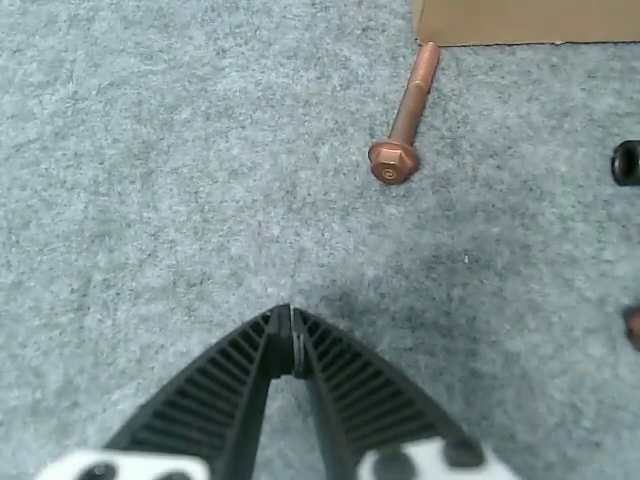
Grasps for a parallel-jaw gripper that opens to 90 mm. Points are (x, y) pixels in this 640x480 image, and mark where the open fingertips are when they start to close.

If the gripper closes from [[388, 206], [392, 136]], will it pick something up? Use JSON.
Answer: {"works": true}

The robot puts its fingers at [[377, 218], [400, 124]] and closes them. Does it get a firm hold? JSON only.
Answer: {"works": true}

